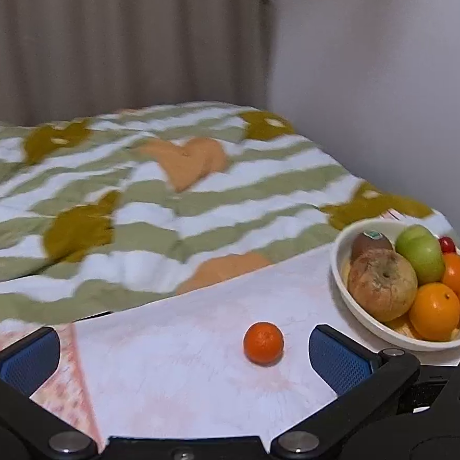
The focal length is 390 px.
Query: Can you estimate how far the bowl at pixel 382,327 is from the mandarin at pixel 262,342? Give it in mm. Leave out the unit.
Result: 115
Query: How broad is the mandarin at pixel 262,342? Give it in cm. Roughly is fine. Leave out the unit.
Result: 4
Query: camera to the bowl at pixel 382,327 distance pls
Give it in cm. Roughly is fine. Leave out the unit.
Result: 32
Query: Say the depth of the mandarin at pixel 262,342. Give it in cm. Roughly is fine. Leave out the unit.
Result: 32
